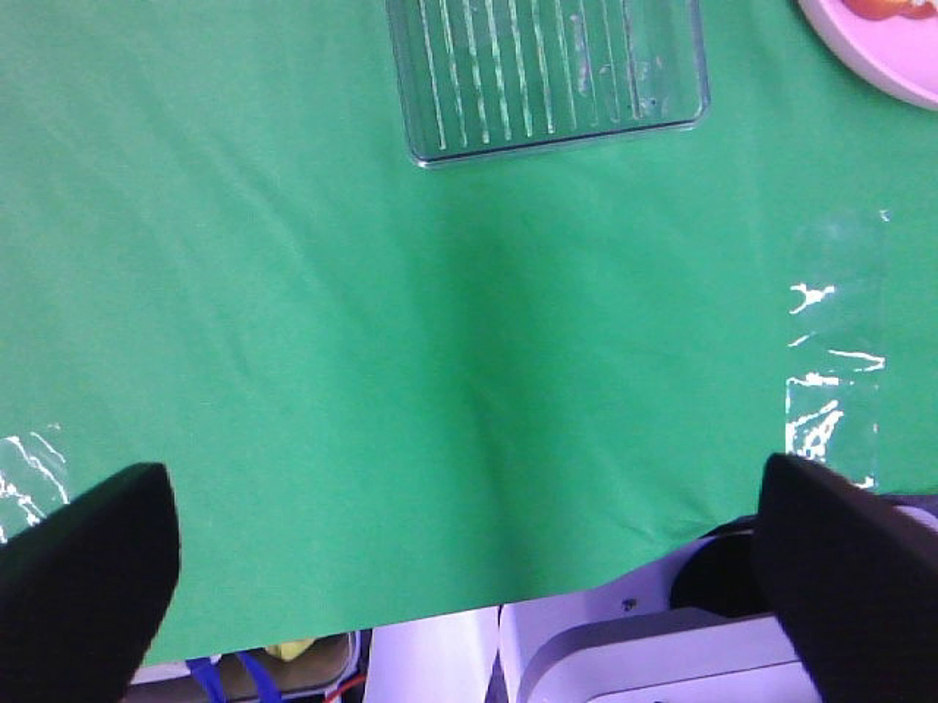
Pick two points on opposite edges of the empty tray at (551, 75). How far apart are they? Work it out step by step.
Physical span ≈ 15.5 cm
Edge pixels: (397, 84), (702, 43)
Span in the image = √((702 − 397)² + (84 − 43)²) = 308 px
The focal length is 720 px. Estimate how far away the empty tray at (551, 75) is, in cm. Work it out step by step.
Distance from the camera = focal length × physical span / span in the image = 720 × 15.5 / 308 = 36.2 cm
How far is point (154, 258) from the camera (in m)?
0.362
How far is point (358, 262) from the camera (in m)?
0.366
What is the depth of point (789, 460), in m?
0.113
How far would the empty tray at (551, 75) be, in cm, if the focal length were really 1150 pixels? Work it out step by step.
Distance from the camera = focal length × physical span / span in the image = 1150 × 15.5 / 308 = 57.9 cm
